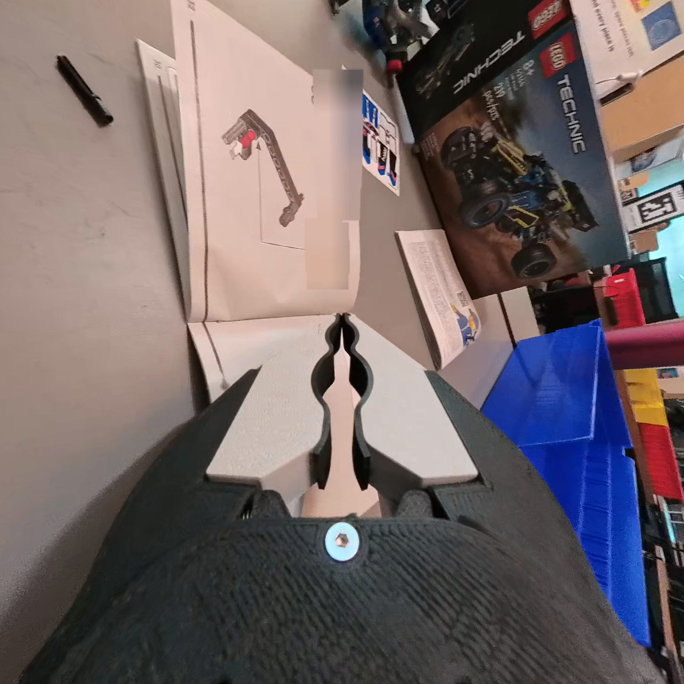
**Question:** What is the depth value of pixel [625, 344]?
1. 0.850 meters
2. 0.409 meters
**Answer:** 2. 0.409 meters

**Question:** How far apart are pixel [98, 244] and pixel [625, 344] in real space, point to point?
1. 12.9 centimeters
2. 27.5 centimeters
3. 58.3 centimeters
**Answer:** 3. 58.3 centimeters

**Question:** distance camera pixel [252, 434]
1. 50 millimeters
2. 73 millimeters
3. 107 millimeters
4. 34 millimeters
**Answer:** 2. 73 millimeters

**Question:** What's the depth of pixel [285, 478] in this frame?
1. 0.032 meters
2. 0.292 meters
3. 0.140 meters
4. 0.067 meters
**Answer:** 4. 0.067 meters

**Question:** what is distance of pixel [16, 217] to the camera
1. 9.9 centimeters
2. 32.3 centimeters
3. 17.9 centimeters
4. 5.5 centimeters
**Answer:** 1. 9.9 centimeters

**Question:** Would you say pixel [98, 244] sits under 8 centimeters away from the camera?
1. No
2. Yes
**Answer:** 1. No

